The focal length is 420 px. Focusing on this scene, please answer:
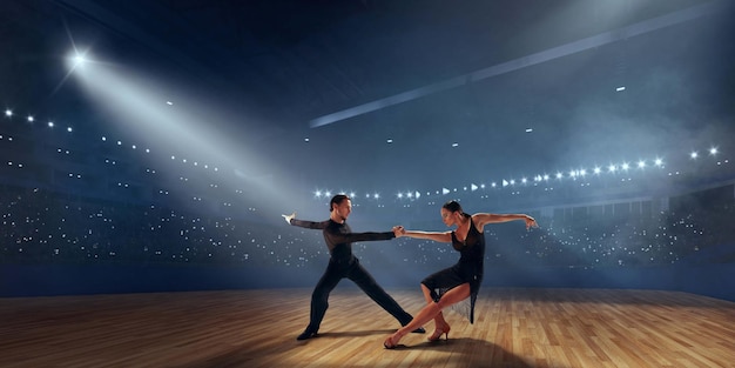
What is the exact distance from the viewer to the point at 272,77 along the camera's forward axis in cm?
964

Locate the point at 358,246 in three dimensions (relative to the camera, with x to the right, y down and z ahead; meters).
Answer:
(-0.37, 2.64, 17.84)

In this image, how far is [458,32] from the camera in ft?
25.3

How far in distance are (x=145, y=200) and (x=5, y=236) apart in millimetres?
3640

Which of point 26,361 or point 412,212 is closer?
point 26,361

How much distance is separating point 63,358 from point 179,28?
622 centimetres

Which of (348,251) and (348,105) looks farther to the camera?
(348,105)

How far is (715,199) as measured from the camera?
504 inches

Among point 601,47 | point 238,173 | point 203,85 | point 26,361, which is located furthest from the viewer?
point 238,173

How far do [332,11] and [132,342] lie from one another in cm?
572

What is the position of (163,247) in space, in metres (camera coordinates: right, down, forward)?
(-5.76, 1.79, 11.87)

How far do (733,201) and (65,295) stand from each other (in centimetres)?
1763

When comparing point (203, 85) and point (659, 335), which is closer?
point (659, 335)

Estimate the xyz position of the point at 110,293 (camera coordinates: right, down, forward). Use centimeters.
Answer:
(-618, 263, 1012)

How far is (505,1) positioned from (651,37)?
344 cm

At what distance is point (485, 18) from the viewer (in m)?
7.27

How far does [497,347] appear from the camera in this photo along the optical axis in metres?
3.86

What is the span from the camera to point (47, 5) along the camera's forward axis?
721 cm

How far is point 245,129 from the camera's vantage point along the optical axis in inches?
506

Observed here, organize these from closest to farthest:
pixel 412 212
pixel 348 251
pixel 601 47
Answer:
pixel 348 251
pixel 601 47
pixel 412 212

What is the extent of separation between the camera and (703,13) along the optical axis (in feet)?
23.1

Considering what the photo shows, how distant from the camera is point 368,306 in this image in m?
8.20

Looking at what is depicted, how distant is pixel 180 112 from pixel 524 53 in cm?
901
